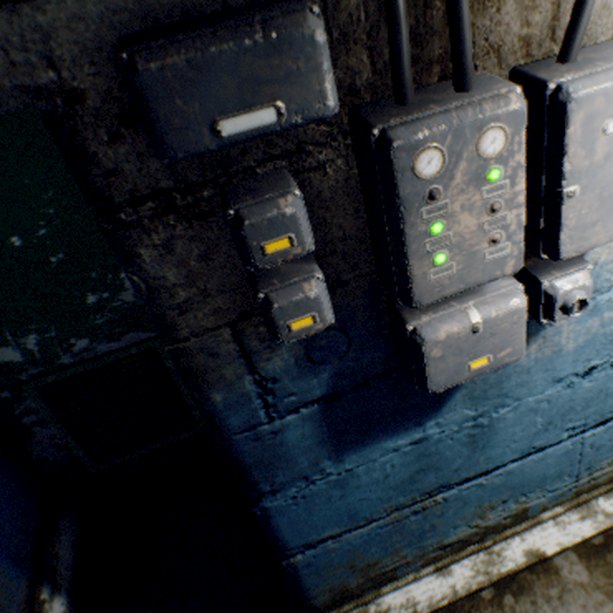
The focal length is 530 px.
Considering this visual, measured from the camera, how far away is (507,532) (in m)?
2.09

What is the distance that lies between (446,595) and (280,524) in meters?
0.89

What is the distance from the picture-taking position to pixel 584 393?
1.71 meters

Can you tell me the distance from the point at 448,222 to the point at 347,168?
0.23 meters

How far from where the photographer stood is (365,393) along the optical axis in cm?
143

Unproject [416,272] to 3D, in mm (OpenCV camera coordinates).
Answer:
(220, -69, 1017)

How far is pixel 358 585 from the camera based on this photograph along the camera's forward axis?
79.7 inches

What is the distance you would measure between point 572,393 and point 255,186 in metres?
1.31

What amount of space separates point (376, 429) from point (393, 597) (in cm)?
95

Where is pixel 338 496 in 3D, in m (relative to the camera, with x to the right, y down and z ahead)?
(0.11, 0.57, 1.67)

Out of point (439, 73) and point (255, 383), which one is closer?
point (439, 73)

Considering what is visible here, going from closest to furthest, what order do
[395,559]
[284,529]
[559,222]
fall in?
[559,222] → [284,529] → [395,559]

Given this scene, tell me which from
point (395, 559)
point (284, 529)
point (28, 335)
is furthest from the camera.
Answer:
point (28, 335)

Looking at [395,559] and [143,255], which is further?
[395,559]

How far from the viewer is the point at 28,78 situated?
83cm

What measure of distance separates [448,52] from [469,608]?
6.70 ft

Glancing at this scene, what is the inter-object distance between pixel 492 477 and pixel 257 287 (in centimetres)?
127

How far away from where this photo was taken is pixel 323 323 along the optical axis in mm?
1087

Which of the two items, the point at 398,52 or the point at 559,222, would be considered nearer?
the point at 398,52

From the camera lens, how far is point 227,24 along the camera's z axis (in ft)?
2.40

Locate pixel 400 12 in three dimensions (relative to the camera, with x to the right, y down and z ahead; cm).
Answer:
(16, -48, 83)

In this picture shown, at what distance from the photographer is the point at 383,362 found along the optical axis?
54.4 inches

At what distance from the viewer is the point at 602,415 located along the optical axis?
71.4 inches
